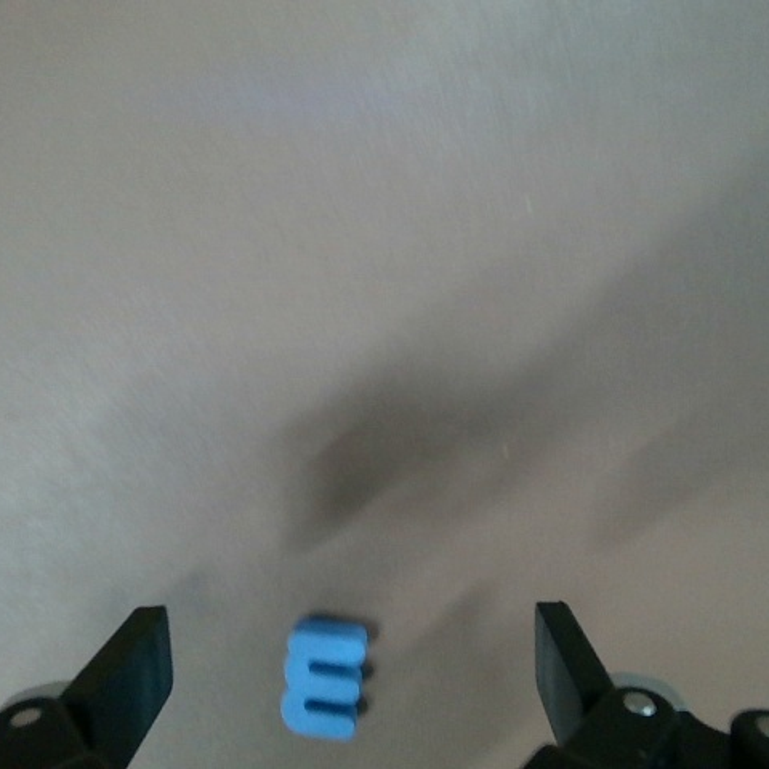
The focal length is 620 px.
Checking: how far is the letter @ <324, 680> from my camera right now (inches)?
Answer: 7.4 inches
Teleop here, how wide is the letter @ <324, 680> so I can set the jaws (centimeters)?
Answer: 2.4 centimeters
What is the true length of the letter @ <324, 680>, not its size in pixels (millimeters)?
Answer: 38 millimeters
